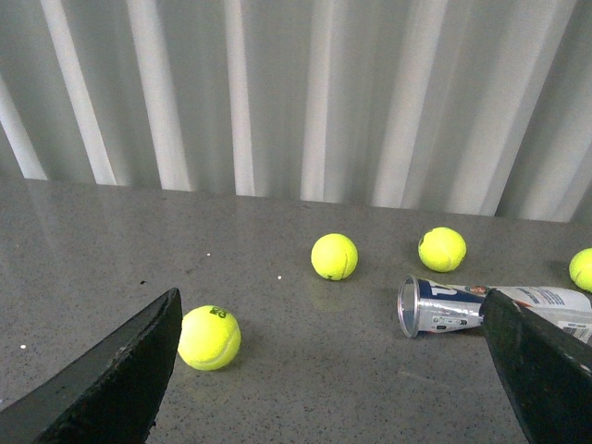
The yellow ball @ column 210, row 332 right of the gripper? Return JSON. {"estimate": false}
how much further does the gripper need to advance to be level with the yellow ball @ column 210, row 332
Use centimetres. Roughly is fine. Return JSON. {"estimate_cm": 19}
